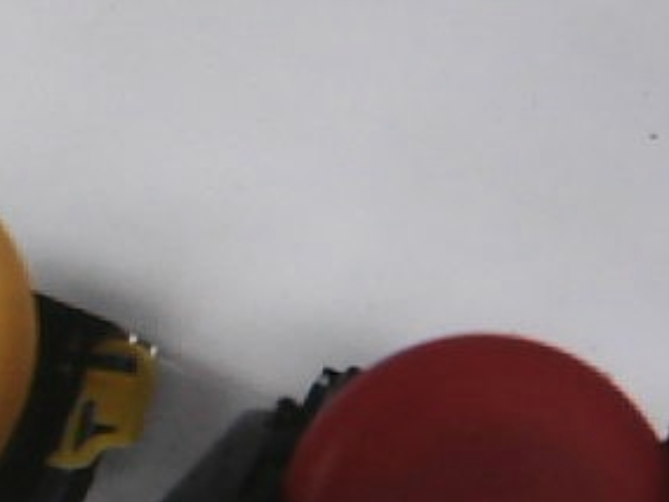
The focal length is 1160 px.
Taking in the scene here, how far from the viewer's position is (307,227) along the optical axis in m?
0.187

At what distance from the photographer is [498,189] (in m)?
0.189

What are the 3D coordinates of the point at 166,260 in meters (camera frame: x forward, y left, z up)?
(0.185, 0.026, -0.001)

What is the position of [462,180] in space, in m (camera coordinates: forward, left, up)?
(0.189, -0.021, 0.012)

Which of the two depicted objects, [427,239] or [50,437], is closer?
[50,437]

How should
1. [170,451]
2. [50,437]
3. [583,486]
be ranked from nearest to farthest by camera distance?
[583,486], [50,437], [170,451]

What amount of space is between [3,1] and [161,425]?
72mm

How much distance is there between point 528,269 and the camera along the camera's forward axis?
0.611ft

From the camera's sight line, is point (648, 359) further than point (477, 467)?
Yes

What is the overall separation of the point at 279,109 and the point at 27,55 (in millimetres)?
40

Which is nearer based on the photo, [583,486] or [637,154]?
[583,486]

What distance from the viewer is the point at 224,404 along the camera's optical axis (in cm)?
18.0

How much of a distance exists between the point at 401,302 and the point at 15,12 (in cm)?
7.7

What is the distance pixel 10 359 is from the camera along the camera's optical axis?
0.350 ft

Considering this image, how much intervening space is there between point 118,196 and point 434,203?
0.049m

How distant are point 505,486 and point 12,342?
0.148 feet

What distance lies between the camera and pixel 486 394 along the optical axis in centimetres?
10.7

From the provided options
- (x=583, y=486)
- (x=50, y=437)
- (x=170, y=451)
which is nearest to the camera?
(x=583, y=486)

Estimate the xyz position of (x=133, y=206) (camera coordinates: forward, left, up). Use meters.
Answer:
(0.187, 0.031, 0.007)

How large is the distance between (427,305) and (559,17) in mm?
55

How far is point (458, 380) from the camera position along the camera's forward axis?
0.109 metres

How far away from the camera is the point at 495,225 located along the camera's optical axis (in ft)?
0.616

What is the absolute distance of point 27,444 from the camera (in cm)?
14.3
